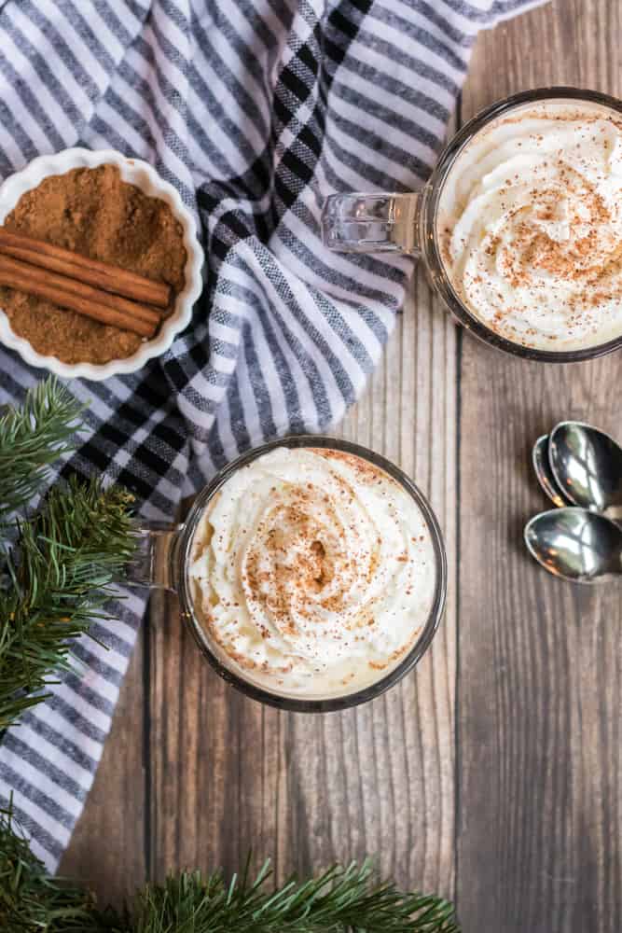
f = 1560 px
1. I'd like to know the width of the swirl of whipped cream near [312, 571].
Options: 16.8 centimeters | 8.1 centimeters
8.1 centimeters
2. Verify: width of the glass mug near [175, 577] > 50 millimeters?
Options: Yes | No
Yes
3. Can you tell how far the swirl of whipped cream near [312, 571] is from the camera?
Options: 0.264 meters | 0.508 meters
0.508 meters
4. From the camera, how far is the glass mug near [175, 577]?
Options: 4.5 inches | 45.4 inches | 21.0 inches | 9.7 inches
21.0 inches
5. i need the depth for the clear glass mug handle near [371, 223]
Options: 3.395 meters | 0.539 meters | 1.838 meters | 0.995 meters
0.539 meters
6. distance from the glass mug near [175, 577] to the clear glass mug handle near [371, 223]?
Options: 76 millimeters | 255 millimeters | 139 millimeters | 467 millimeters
139 millimeters
